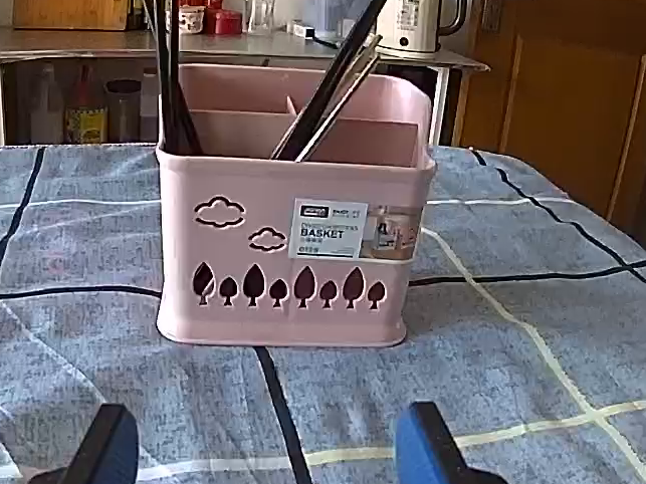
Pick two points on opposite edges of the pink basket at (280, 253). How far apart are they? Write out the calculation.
Actual size ≈ 13.5 cm
Opposite edges: (162, 203), (421, 211)
Apparent size = sqrt((421 - 162)^2 + (211 - 203)^2) = 259 px
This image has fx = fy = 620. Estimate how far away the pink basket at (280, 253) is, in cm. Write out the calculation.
Depth = focal length * actual size / apparent size = 620 * 13.5 / 259 = 32.3 cm
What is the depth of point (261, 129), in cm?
34.1
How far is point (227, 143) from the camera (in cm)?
34.3
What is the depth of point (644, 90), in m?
1.61
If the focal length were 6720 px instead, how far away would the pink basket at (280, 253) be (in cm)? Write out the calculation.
Depth = focal length * actual size / apparent size = 6720 * 13.5 / 259 = 350.3 cm
